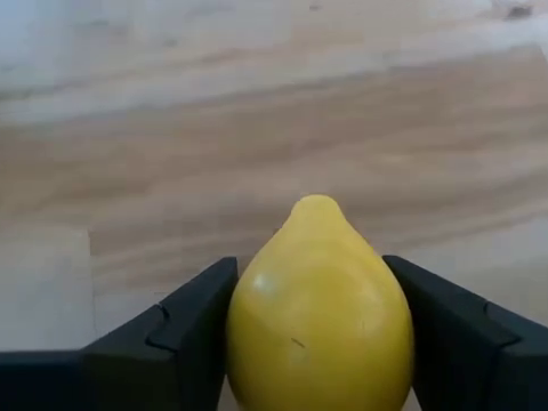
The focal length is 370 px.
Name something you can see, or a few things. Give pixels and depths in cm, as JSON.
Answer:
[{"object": "yellow lemon", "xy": [319, 314], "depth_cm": 7.2}]

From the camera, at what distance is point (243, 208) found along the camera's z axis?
11.7 cm

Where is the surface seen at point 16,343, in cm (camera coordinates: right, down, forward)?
(-7.5, 4.0, 10.8)

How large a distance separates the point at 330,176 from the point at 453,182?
1.58 inches

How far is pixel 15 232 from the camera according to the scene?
0.116 m

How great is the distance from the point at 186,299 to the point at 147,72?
90mm

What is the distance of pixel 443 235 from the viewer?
0.114 m

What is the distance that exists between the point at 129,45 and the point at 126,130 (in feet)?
0.110

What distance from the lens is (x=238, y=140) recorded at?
0.123 m

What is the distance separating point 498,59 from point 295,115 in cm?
7.7

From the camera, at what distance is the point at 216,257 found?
113 millimetres

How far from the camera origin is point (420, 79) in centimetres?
12.8

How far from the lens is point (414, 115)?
125mm

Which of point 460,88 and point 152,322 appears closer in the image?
point 152,322

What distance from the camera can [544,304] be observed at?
10.9 centimetres

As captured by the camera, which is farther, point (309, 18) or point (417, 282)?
point (309, 18)

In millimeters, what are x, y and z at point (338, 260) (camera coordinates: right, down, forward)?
(14, 12, 78)
